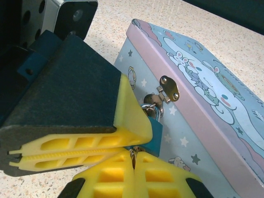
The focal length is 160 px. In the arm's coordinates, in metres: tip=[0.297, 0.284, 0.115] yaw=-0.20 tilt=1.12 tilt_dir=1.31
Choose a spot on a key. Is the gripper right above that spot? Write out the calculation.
Key: pixel (132, 153)
Going straight down, the gripper lands at: (123, 189)
Error right in the image ~ -0.002 m
Error up in the image ~ 0.002 m
Image right, in the arm's axes = (cos(yaw), sin(yaw)) = (cos(-0.20), sin(-0.20)) = (0.980, -0.199)
Image up, in the arm's axes = (-sin(yaw), cos(yaw)) = (0.199, 0.980)
Move = error right * image right + error up * image up = -0.002 * (0.980, -0.199) + 0.002 * (0.199, 0.980) = (-0.002, 0.002) m
New position = tip + move = (0.297, 0.284) + (-0.002, 0.002) = (0.295, 0.286) m
Distance to move = sqrt((-0.002)**2 + 0.002**2) = 0.003 m
Lined up (within 0.02 m)? 0.003 < 0.02, so yes
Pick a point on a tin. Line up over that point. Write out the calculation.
Tin: pixel (206, 123)
Going straight down, the gripper lands at: (123, 189)
Error right in the image ~ 0.045 m
Error up in the image ~ 0.022 m
Image right, in the arm's axes = (cos(yaw), sin(yaw)) = (cos(-0.20), sin(-0.20)) = (0.980, -0.199)
Image up, in the arm's axes = (-sin(yaw), cos(yaw)) = (0.199, 0.980)
Move = error right * image right + error up * image up = 0.045 * (0.980, -0.199) + 0.022 * (0.199, 0.980) = (0.048, 0.013) m
New position = tip + move = (0.297, 0.284) + (0.048, 0.013) = (0.345, 0.297) m
Distance to move = sqrt(0.048**2 + 0.013**2) = 0.050 m
Lined up before moving (within 0.02 m)? 0.050 >= 0.02, so no
